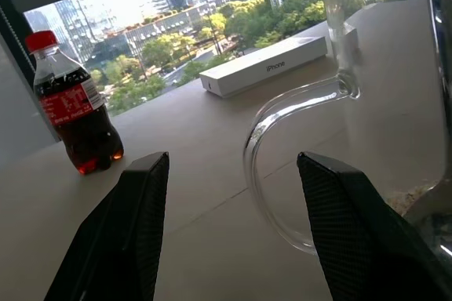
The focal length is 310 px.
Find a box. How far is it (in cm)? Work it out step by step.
Position in the image: (226, 80)
Endpoints: (205, 88), (325, 40)
Span in pixels = √((325 - 205)² + (88 - 40)²) = 129 px
Real span ≈ 20.8 cm
Depth = focal length · real span / span in pixels = 310 · 20.8 / 129 = 50.0 cm
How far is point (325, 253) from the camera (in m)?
0.081
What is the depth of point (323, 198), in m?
0.082
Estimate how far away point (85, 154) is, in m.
0.360
